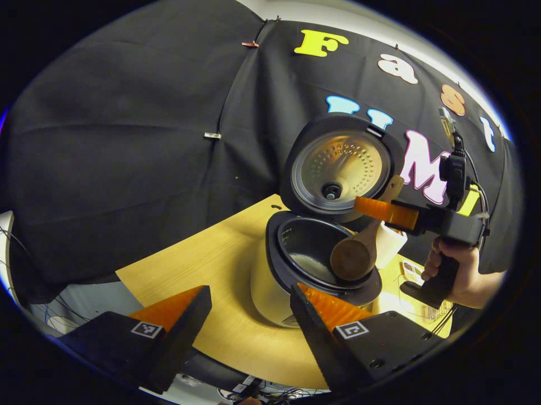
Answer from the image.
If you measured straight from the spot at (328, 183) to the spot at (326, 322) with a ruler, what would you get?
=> Approximately 32.8 centimetres.
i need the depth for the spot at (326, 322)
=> Approximately 8.1 centimetres.
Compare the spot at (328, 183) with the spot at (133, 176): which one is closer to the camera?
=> The spot at (328, 183).
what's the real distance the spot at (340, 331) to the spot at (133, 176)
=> Approximately 78.7 centimetres.
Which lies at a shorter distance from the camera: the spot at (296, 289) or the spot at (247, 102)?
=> The spot at (296, 289).
